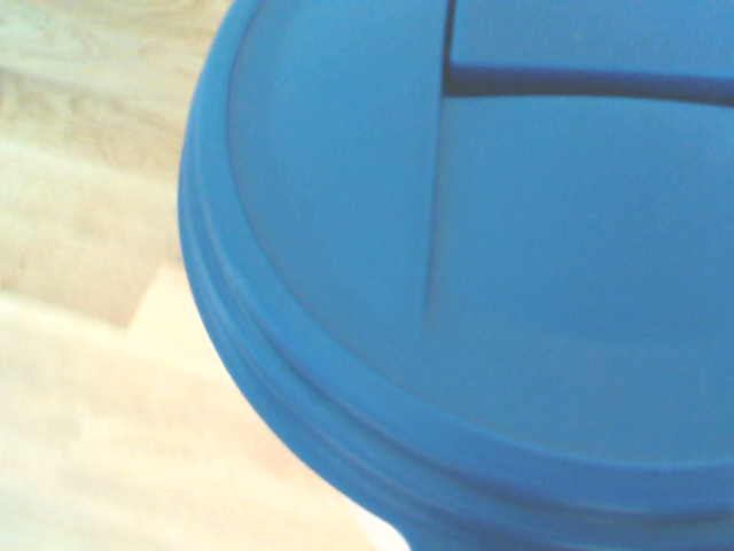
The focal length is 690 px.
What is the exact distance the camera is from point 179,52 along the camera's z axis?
19.39 inches

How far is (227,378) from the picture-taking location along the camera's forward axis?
0.41 meters

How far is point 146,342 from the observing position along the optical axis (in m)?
0.42

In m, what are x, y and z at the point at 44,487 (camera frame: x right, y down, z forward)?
(-0.180, 0.121, 0.389)

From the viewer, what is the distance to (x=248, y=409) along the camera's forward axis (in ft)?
1.34

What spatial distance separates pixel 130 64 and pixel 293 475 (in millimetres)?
302

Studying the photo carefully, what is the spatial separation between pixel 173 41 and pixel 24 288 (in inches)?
7.81

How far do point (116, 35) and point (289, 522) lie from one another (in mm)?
351

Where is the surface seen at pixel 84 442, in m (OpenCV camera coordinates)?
(-0.161, 0.098, 0.398)

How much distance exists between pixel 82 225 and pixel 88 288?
44 mm

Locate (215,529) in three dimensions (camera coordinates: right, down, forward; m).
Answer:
(-0.084, 0.143, 0.384)

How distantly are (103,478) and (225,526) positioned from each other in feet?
0.24

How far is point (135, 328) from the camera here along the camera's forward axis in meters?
0.42

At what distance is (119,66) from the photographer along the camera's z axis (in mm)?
487

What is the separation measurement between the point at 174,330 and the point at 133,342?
25mm

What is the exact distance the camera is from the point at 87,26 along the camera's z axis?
1.632ft

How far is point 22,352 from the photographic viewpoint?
16.35 inches

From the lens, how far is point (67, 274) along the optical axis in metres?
0.43
